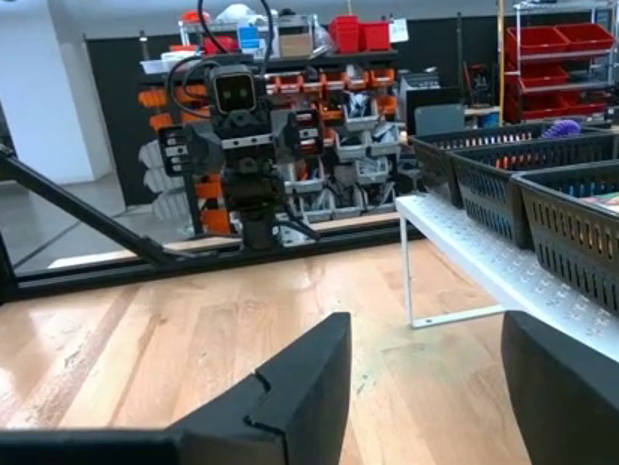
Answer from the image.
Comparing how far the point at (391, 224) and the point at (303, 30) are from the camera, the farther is the point at (303, 30).
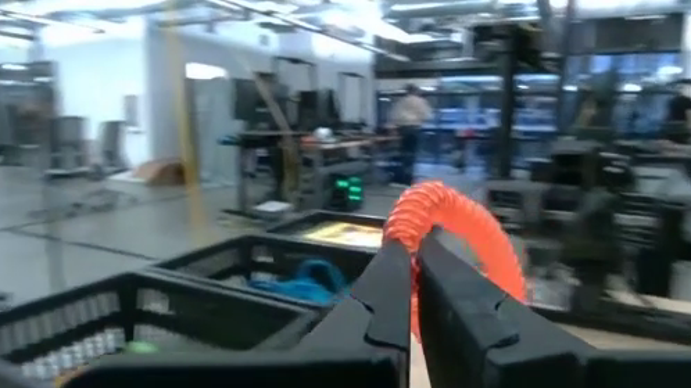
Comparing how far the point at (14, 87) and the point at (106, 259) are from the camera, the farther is the point at (14, 87).
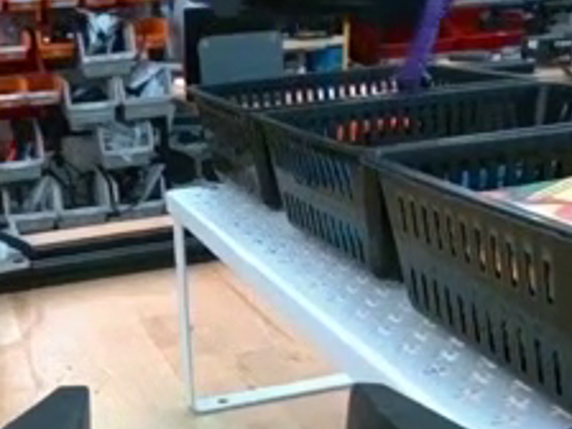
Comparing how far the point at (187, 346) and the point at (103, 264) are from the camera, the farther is the point at (103, 264).
